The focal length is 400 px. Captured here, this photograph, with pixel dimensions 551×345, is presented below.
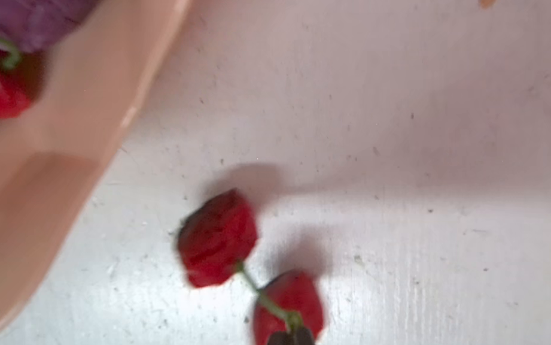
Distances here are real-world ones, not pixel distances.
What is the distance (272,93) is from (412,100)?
5.2cm

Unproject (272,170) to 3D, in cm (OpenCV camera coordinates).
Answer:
(-0.1, -0.2, 15.6)

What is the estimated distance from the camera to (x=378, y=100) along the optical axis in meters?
0.144

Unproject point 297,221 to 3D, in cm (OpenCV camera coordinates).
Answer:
(0.9, 1.7, 15.9)

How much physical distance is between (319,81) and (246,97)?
2.8 cm

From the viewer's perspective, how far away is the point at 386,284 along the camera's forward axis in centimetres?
15.9

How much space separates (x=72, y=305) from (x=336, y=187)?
12.1 centimetres

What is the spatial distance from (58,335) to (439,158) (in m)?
0.172

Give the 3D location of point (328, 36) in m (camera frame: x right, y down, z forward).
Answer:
(0.020, -0.047, 0.142)

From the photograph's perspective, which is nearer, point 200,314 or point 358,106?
point 358,106

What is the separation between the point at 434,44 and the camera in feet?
0.451

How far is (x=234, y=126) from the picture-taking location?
0.155 meters

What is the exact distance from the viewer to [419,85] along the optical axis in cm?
14.1

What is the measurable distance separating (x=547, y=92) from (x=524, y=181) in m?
0.031

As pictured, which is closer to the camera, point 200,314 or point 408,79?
point 408,79

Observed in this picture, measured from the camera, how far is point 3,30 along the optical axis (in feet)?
0.362

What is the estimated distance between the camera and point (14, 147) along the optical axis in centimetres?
13.7

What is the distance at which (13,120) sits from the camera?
14.0cm

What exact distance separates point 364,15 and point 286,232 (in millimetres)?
82

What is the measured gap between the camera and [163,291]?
174mm
